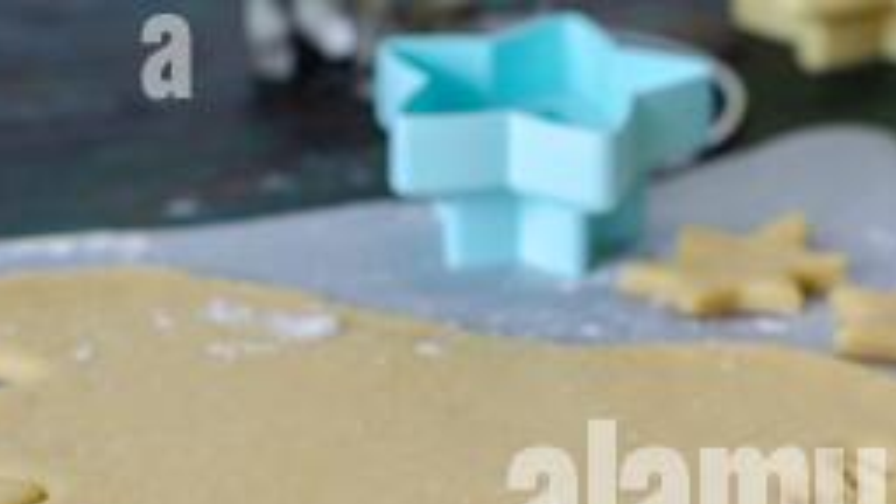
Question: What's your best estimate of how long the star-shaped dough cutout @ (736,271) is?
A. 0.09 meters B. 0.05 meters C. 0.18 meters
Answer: B.

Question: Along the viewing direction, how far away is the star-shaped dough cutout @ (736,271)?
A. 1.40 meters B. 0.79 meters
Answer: B.

